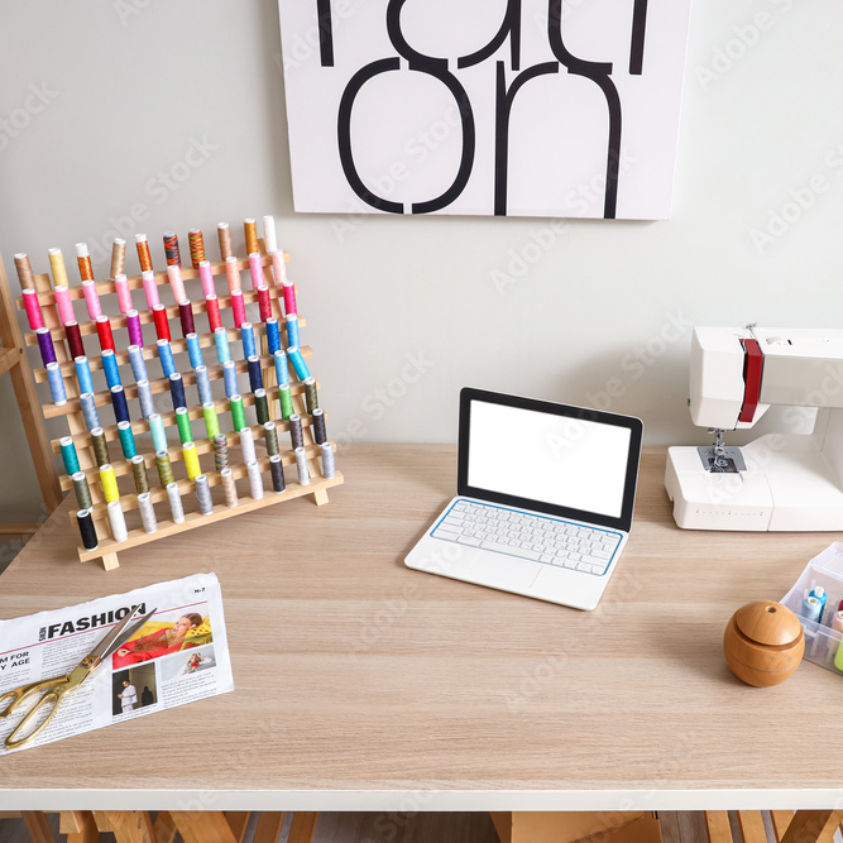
Input: What's the distance to the laptop from the camera position?
Output: about 1.47 metres
Input: Of the wooden thread rack and the golden scissors, which has the smaller depth?
Output: the golden scissors
Input: Depth estimate for the laptop keyboard, please.
Output: about 1.43 metres
Input: how far away is the spot at pixel column 695, row 287 from the camera in this shot
Output: about 1.56 metres
Input: Need depth of the spot at pixel column 681, row 243 from the camera.
Output: about 1.53 metres
Input: What's the camera's distance to the spot at pixel column 670, row 207?
Output: about 1.49 metres
